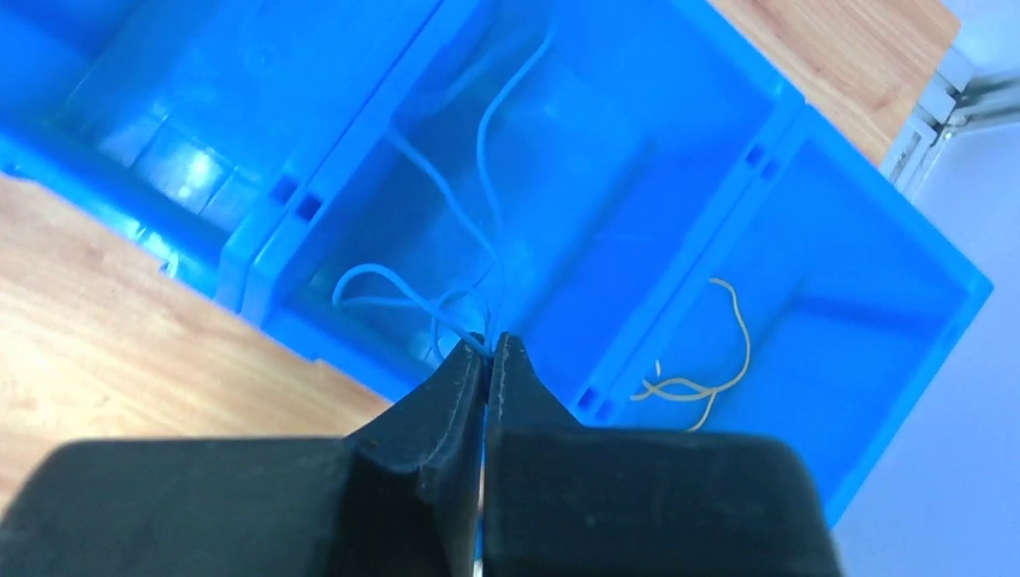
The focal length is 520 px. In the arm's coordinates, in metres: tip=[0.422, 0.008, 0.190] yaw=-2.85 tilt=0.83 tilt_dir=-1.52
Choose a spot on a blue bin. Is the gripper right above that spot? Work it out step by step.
Blue bin: at (672, 241)
Going straight down, the gripper lands at: (428, 293)
Gap right in the image ~ 0.105 m
Gap up in the image ~ 0.030 m
Image right, in the arm's axes = (cos(yaw), sin(yaw)) = (cos(-2.85), sin(-2.85)) = (-0.958, -0.287)
Image up, in the arm's axes = (-sin(yaw), cos(yaw)) = (0.287, -0.958)
Move = gap right * image right + gap up * image up = 0.105 * (-0.958, -0.287) + 0.030 * (0.287, -0.958) = (-0.092, -0.059) m
Target = tip + move = (0.422, 0.008) + (-0.092, -0.059) = (0.330, -0.051) m
Distance to move = sqrt((-0.092)**2 + (-0.059)**2) = 0.109 m
Lined up (within 0.02 m)? 0.109 >= 0.02, so no
